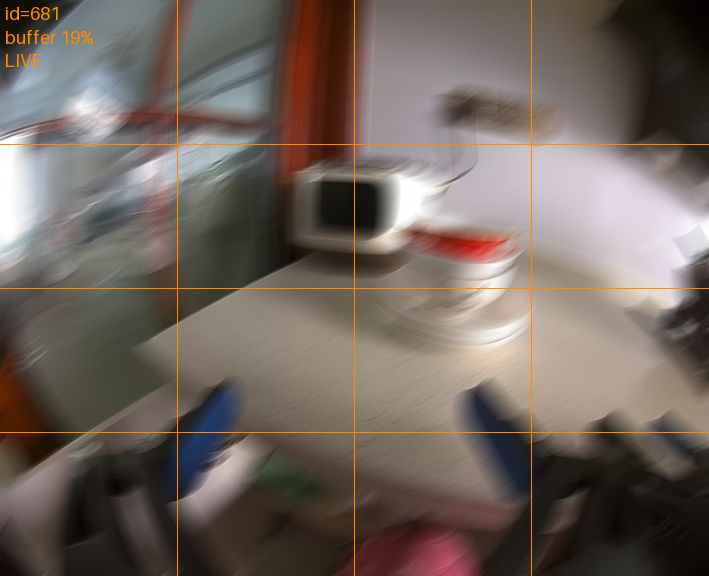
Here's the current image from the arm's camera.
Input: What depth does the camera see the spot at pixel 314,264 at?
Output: The spot at pixel 314,264 sits about 432mm away.
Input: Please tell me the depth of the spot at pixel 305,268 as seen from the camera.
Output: Close to 415mm.
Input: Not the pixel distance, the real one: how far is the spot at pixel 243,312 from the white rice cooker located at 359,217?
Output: 196mm or so.
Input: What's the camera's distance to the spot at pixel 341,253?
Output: Roughly 386mm from the viewpoint.
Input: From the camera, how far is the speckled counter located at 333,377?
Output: Roughly 189mm.
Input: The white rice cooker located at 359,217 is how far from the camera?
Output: It's roughly 360mm from the lens.
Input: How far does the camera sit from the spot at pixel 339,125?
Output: Looks like 560mm.
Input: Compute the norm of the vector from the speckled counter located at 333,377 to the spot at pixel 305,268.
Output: The distance is about 255mm.
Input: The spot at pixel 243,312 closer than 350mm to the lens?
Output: yes
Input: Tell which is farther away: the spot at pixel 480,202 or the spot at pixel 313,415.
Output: The spot at pixel 480,202.
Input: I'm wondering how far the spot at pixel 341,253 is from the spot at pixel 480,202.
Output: Just about 392mm.
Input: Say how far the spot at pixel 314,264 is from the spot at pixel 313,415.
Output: I get 307mm.
